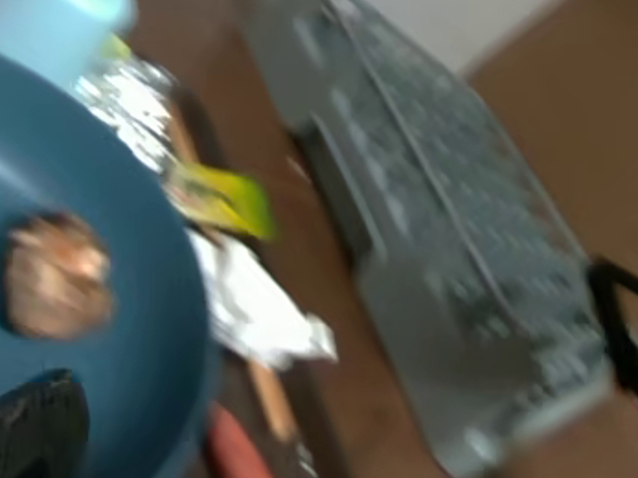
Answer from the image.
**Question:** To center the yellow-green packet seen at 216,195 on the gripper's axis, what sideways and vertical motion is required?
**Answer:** left 10 cm / down 10 cm

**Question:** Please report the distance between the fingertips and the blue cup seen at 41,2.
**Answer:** 24 cm

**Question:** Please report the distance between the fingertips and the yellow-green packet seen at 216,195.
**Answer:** 30 cm

